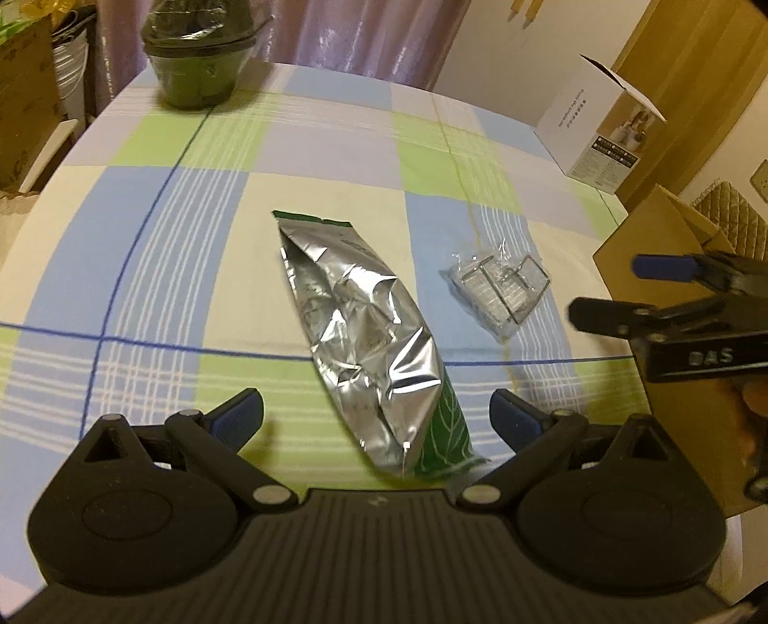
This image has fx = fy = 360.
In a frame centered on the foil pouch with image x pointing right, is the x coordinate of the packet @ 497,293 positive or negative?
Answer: positive
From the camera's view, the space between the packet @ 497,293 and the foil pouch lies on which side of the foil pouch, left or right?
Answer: right
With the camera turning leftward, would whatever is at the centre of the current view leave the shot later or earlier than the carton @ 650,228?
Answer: later
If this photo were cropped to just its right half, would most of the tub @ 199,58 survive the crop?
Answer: no
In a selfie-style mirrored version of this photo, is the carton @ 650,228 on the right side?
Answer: no
